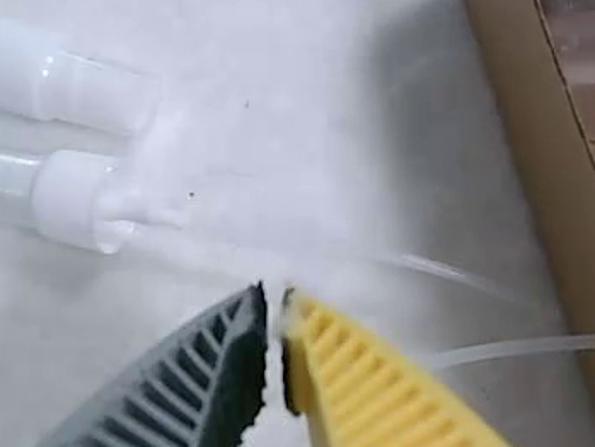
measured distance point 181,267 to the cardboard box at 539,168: 10.5 centimeters.
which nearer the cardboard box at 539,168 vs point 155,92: The cardboard box at 539,168.
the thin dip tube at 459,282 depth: 21.4 centimeters.
